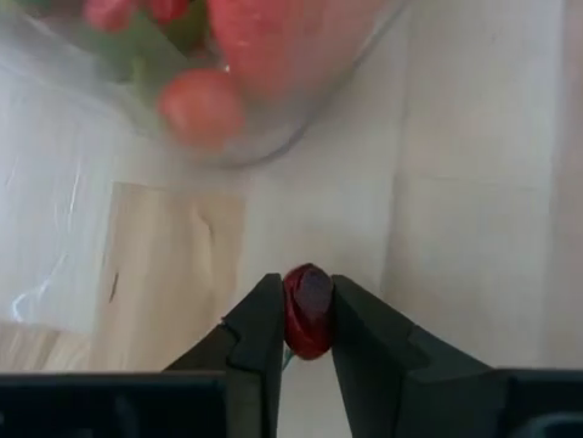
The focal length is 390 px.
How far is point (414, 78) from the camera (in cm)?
12.4
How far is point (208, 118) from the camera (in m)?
0.103
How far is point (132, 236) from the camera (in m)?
0.126
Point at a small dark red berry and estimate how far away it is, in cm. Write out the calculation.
Location: (306, 312)
Opposite edges: (308, 263), (308, 359)
Apparent span = 359 - 263 = 96 px
True span ≈ 2.5 cm
Distance from the camera = focal length * true span / apparent span = 390 * 2.5 / 96 = 10.2 cm
